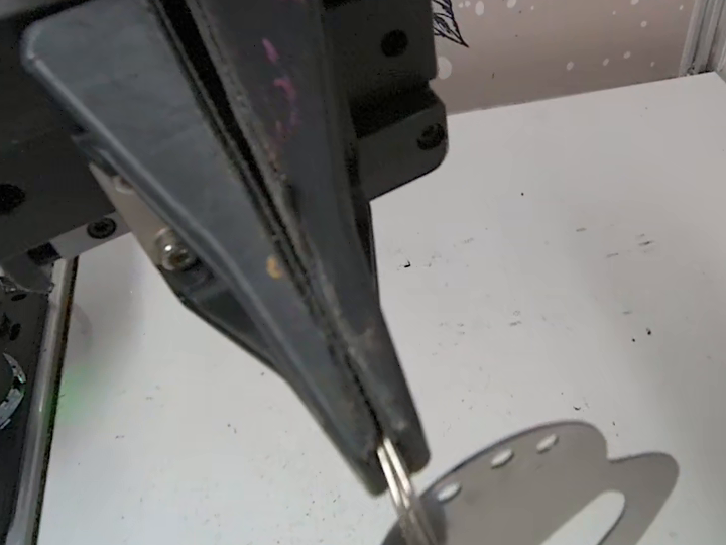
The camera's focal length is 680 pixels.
Q1. Need the farther of the point at (619, 198) and the point at (435, 162) from the camera.
1. the point at (435, 162) 2. the point at (619, 198)
A1. 2

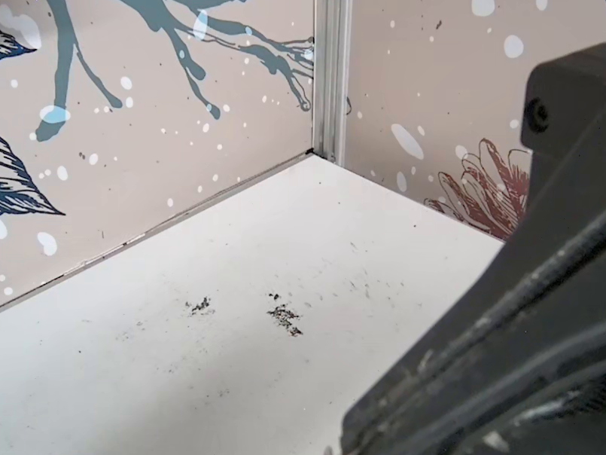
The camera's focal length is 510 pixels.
Q2. Need the farther of the point at (147, 253) and the point at (211, 375) from the camera.
1. the point at (147, 253) 2. the point at (211, 375)
A2. 1

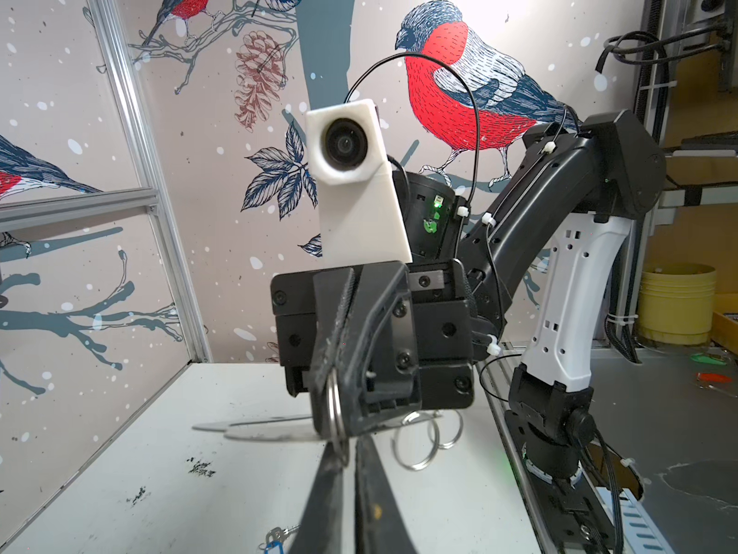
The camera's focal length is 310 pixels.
Q3. Need the farther of the point at (626, 232) and the point at (242, 229) from the camera.
1. the point at (626, 232) 2. the point at (242, 229)
A3. 2

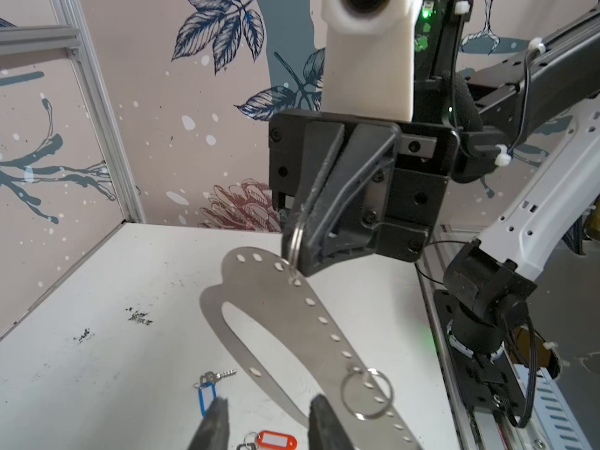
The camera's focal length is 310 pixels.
Q4. Need the farther of the point at (569, 348) and the point at (582, 259) from the camera.
1. the point at (569, 348) 2. the point at (582, 259)
A4. 2

